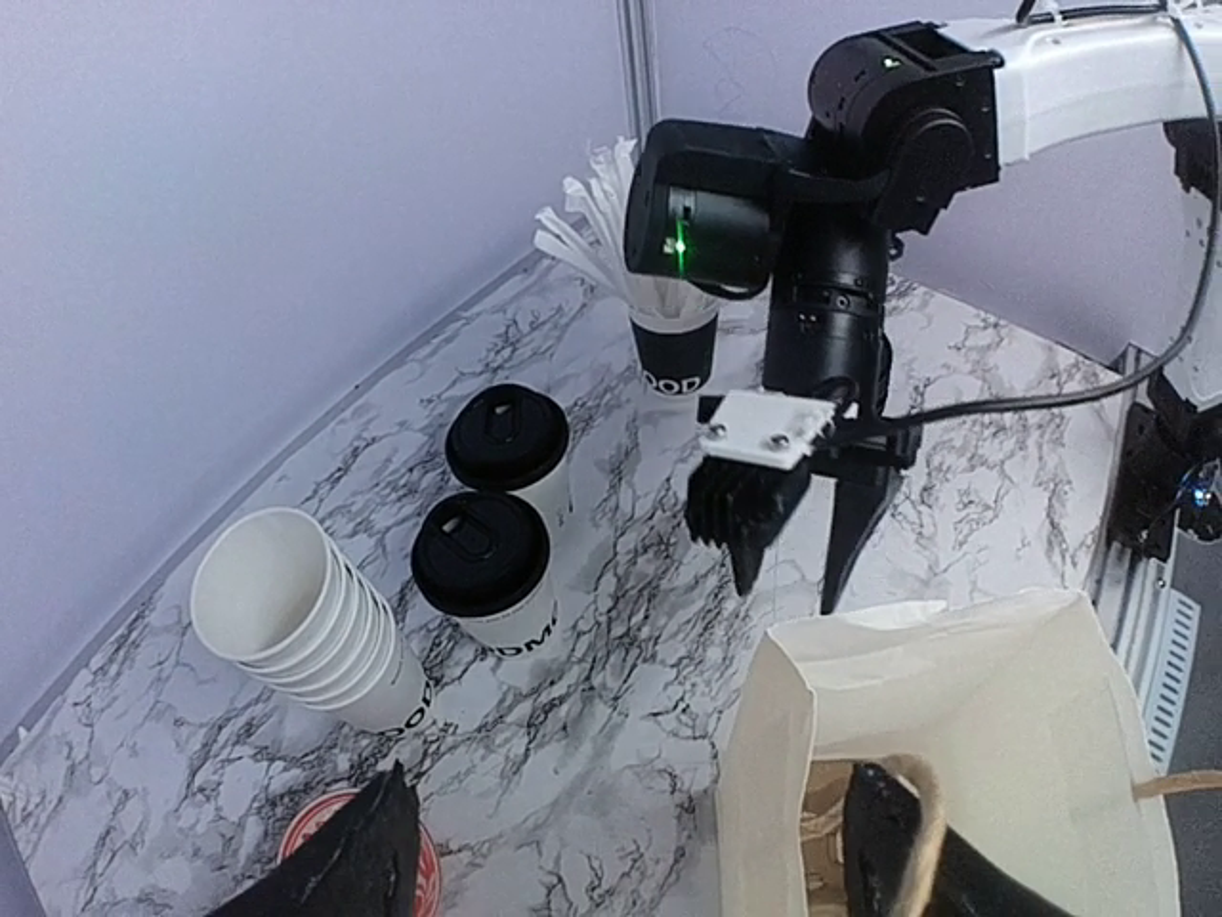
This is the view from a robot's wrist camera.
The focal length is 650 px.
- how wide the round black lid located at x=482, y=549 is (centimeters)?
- Maybe 8.6 centimeters.
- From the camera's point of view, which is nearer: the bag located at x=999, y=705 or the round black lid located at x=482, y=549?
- That's the bag.
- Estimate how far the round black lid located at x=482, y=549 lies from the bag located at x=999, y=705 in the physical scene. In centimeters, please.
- About 29.3 centimeters apart.
